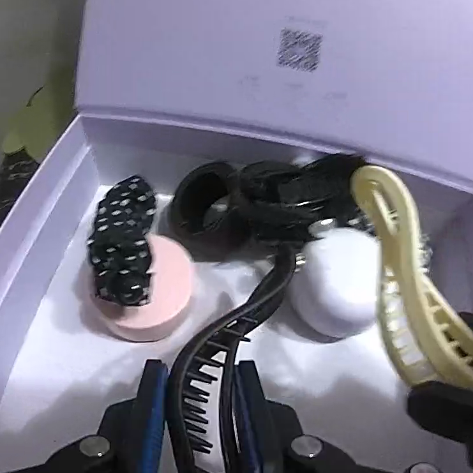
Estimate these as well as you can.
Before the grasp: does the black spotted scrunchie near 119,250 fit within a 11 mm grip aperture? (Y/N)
N
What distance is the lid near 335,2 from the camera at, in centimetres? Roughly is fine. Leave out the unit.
15
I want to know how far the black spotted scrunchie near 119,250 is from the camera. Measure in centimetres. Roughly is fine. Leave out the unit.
15
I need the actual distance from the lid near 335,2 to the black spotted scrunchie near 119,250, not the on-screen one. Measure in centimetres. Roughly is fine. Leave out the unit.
15
